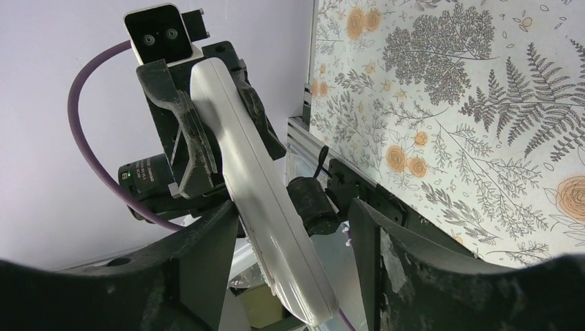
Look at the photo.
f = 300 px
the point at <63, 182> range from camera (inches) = 22.9
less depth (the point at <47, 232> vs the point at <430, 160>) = point at <430, 160>
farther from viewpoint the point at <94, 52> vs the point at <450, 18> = point at <94, 52>
